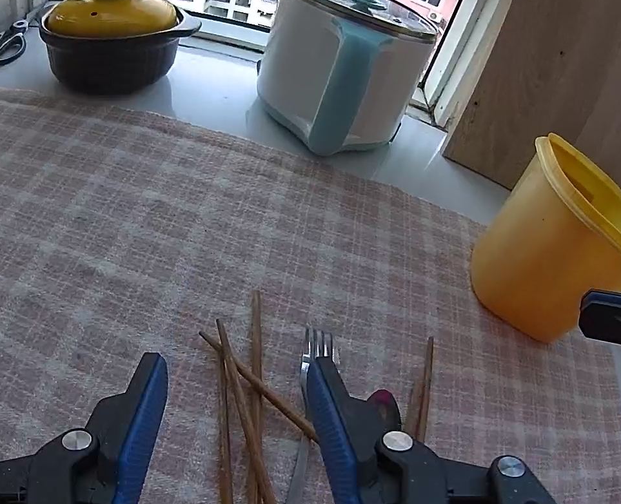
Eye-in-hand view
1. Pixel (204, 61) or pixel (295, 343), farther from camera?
pixel (204, 61)
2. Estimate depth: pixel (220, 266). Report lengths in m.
0.272
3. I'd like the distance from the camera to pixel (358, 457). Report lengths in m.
0.076
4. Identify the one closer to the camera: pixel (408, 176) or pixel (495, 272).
pixel (495, 272)
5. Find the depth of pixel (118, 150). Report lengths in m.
0.312
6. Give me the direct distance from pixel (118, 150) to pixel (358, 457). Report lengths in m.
0.324
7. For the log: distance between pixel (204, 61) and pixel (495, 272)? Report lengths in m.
0.424
